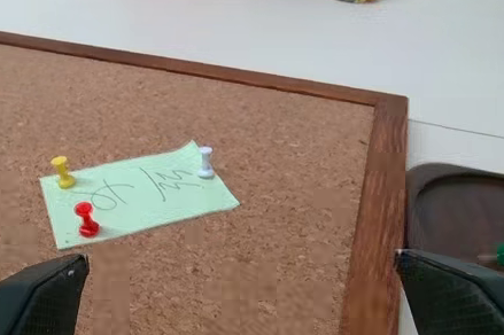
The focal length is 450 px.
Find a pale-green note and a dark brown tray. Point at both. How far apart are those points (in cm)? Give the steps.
Pale-green note: pixel (138, 194), depth: about 19.4 cm
Dark brown tray: pixel (464, 211), depth: about 18.8 cm
Difference in the image plane: about 13.9 cm
Depth difference = 19.4 - 18.8 = 0.6 cm
Straight-line distance = sqrt(difference in the image plane^2 + depth difference^2) = sqrt(13.9^2 + 0.6^2) = 13.9 cm
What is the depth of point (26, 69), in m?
0.295
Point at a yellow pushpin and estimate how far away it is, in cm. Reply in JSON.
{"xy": [59, 162], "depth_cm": 19.3}
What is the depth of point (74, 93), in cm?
27.0
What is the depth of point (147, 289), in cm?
15.3
